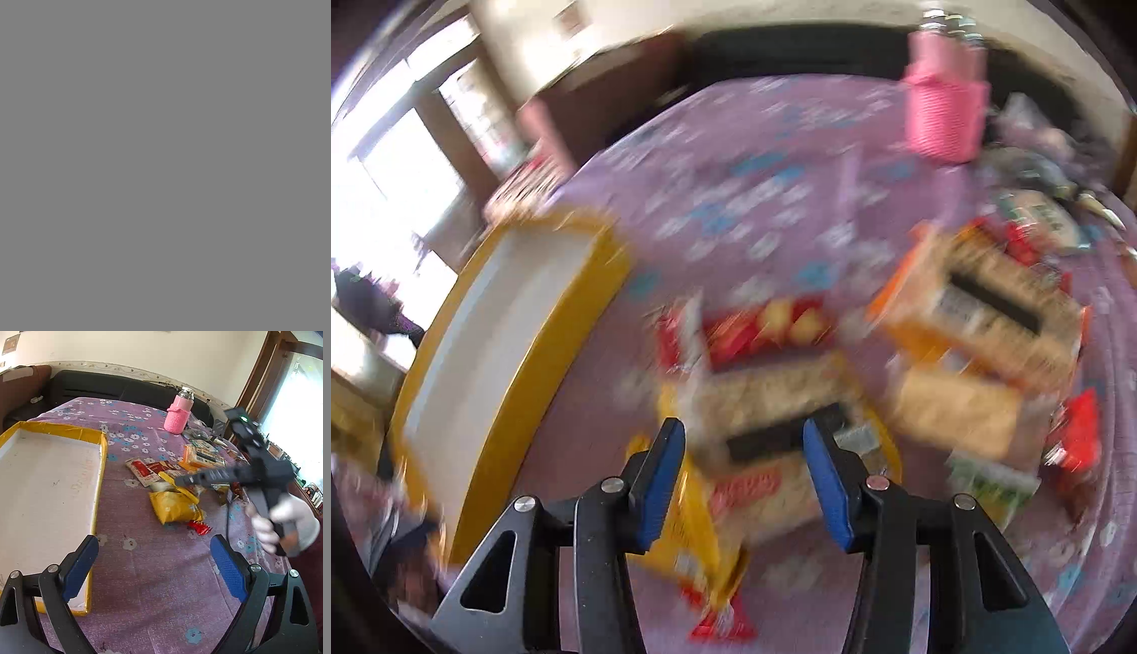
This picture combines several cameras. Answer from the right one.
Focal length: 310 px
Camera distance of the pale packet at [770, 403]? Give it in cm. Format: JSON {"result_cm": 14.1}
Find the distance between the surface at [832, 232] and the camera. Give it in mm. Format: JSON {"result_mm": 203}
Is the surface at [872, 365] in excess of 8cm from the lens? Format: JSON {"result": true}
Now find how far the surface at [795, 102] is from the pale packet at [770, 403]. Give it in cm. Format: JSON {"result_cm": 44.7}
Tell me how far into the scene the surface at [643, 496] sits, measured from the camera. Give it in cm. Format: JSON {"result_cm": 7.1}
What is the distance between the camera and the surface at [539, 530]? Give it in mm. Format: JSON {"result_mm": 55}
